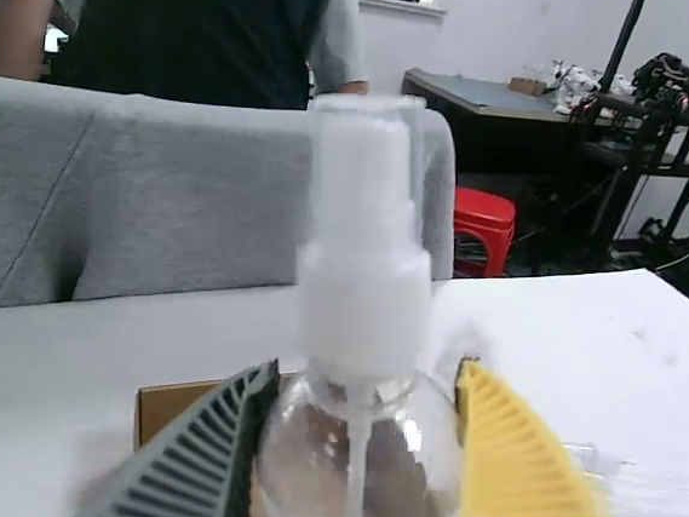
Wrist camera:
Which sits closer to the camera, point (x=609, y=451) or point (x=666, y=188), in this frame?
point (x=609, y=451)
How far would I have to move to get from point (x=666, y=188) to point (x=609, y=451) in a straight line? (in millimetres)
2105
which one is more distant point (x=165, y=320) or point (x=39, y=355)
point (x=165, y=320)
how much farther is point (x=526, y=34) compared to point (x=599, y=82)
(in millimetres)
392
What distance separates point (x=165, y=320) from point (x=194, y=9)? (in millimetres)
421
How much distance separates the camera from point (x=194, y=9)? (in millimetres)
688
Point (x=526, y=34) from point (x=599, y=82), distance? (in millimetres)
519
